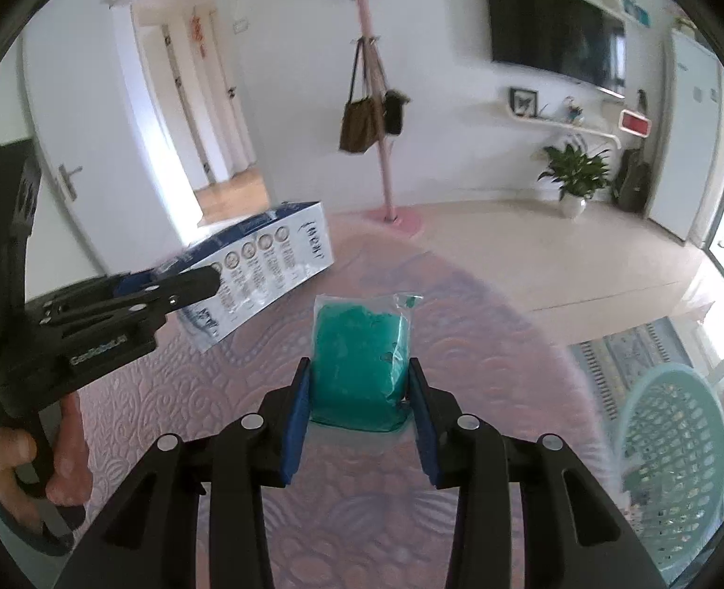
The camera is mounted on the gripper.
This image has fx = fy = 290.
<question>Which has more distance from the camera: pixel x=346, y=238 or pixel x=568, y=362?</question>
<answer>I think pixel x=346, y=238.</answer>
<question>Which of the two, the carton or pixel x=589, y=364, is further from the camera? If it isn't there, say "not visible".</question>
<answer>Pixel x=589, y=364 is further away.</answer>
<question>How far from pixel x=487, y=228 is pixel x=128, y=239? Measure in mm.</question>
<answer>Just about 1987 millimeters.</answer>
